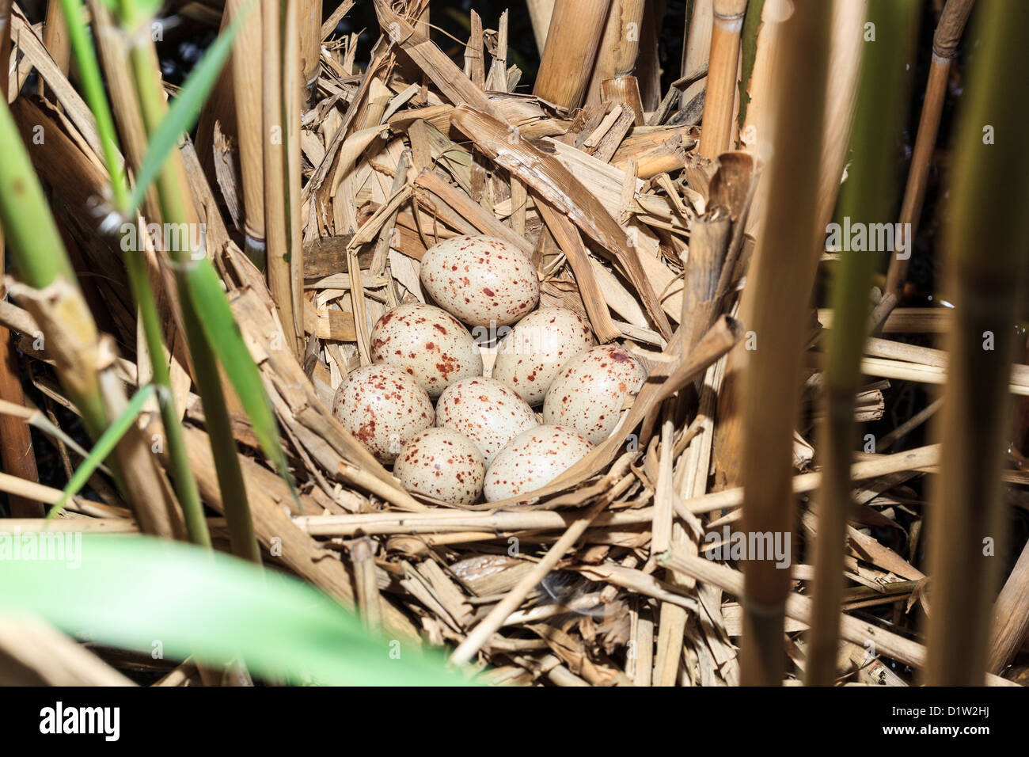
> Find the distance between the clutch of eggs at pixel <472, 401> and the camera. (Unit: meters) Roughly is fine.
Roughly 0.32 meters.
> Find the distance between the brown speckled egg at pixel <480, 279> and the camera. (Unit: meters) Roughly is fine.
Roughly 0.34 meters.
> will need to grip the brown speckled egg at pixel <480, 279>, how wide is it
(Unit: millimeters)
About 32 millimeters across.
